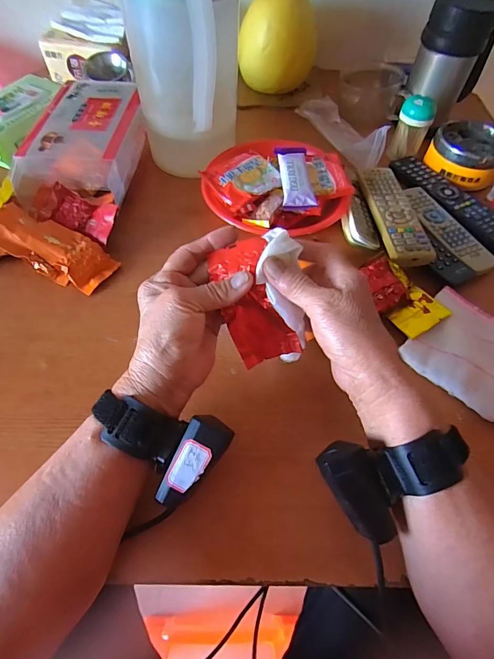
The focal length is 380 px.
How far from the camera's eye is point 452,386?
37.9 centimetres

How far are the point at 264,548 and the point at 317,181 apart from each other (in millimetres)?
412

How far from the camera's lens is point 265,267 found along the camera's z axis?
0.305 m

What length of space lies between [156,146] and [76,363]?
336 mm

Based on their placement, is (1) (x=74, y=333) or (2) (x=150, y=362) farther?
(1) (x=74, y=333)

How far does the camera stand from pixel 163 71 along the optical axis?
46.0cm

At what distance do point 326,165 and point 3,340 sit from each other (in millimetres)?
435

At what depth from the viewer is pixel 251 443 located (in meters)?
0.357

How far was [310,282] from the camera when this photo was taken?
0.990 feet

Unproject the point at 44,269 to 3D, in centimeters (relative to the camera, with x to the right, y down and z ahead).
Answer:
(-23.3, -6.9, 44.1)

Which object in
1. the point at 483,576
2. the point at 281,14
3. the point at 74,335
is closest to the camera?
the point at 483,576

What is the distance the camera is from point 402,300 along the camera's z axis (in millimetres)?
422

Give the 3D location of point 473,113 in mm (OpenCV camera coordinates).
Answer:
(426, -407, 724)

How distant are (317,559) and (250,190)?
39.8 cm

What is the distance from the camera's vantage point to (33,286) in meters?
0.442

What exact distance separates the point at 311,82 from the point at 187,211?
0.419 metres

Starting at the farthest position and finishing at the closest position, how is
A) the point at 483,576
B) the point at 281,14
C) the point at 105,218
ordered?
the point at 281,14, the point at 105,218, the point at 483,576

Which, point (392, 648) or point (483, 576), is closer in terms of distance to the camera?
point (483, 576)

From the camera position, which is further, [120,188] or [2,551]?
[120,188]

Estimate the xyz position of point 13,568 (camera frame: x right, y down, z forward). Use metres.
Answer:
(-0.145, 0.149, 0.239)

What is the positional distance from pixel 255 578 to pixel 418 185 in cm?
52.5

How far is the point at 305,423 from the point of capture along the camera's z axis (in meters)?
0.364

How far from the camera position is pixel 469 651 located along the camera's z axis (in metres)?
0.246
